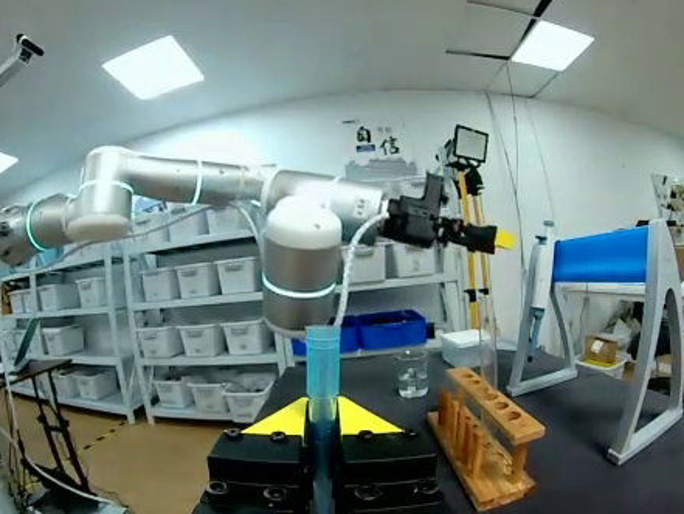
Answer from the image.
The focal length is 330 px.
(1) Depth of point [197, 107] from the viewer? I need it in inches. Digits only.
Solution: 100.1
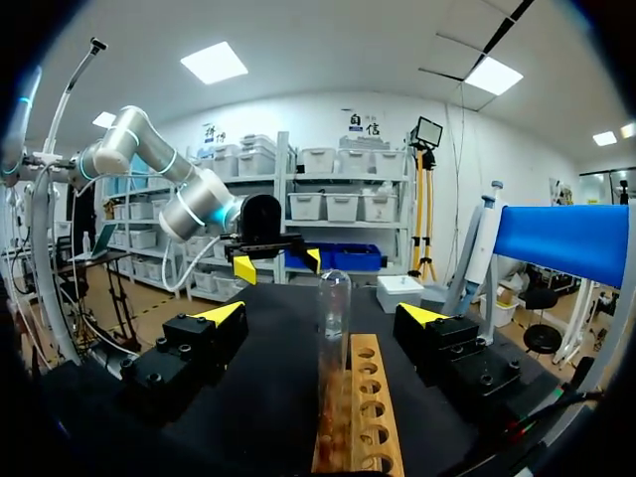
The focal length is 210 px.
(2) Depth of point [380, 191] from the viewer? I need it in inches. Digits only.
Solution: 63.3
